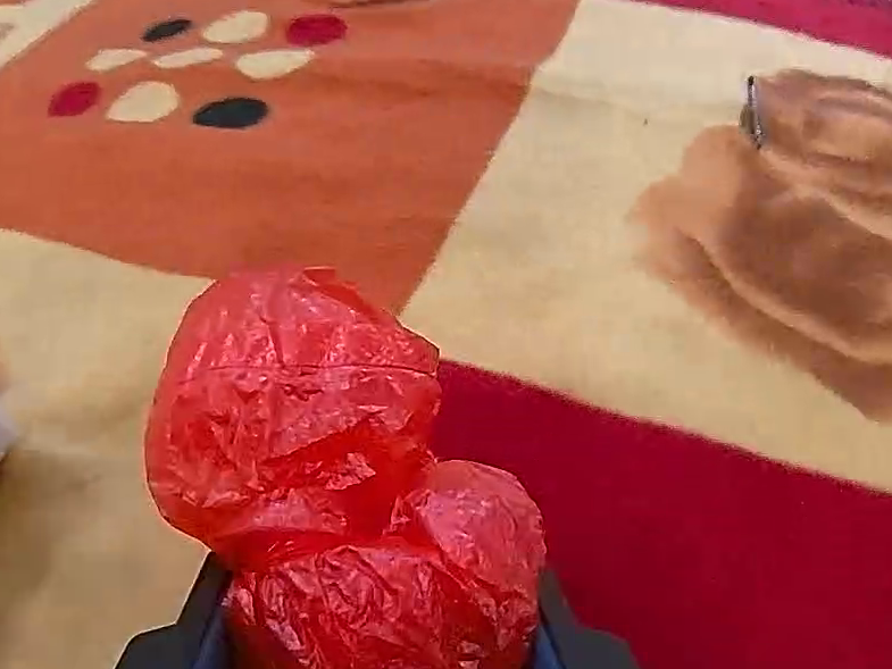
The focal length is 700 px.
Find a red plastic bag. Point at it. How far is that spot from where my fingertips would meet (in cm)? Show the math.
Where the fingertips would meet: at (368, 589), depth ≈ 12.9 cm
Red plastic bag: at (378, 611), depth ≈ 9.5 cm
Ahead = object depth - fingertip depth = 9.5 - 12.9 = -3.4 cm
Right of the fingertips ≈ 0.1 cm
Down from the fingertips ≈ -0.7 cm
Straight-line distance = sqrt(ahead^2 + right^2 + down^2) = sqrt((-3.4)^2 + 0.1^2 + (-0.7)^2) = 3.5 cm
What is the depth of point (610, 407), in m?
0.17
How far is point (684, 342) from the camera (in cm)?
17.3
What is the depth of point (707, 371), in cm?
16.6
